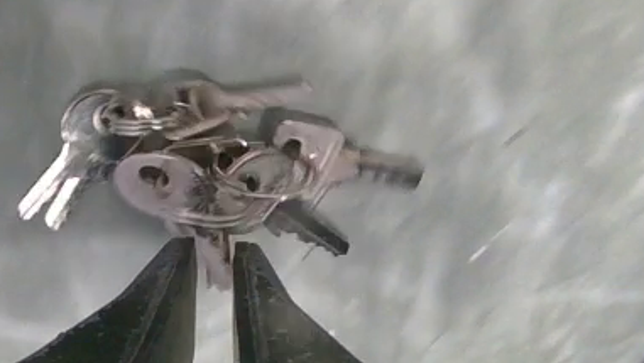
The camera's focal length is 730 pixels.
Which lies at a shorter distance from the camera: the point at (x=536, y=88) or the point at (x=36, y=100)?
point at (x=36, y=100)
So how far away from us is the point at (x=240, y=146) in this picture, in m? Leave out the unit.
0.142
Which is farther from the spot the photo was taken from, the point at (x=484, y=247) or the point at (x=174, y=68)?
point at (x=484, y=247)
